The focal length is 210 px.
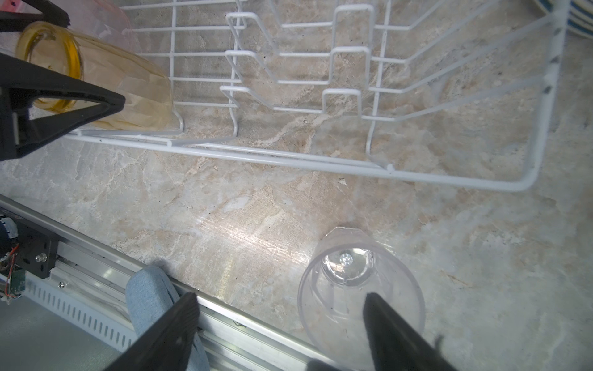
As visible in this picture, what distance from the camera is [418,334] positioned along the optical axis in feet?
0.22

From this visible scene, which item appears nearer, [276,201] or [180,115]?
[276,201]

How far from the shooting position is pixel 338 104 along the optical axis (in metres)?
0.22

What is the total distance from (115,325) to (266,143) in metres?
0.34

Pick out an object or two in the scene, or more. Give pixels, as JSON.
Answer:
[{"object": "upright clear tumbler", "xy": [337, 282]}]

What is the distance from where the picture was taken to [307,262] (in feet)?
0.79

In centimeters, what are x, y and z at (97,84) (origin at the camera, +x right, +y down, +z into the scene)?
(-15.1, -7.8, 17.1)

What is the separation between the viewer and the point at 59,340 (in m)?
0.34

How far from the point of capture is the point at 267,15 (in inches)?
9.28

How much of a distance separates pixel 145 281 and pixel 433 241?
331 millimetres

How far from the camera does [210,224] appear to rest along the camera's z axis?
26.6 cm

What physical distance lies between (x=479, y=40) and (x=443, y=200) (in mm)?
142

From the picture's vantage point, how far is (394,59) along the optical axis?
0.19m

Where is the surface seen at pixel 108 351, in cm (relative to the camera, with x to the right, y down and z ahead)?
(-25.9, 23.6, 31.3)

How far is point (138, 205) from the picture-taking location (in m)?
0.29

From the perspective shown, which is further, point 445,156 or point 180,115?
point 180,115

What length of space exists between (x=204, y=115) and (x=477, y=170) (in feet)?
0.97

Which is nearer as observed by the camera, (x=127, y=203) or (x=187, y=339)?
(x=187, y=339)
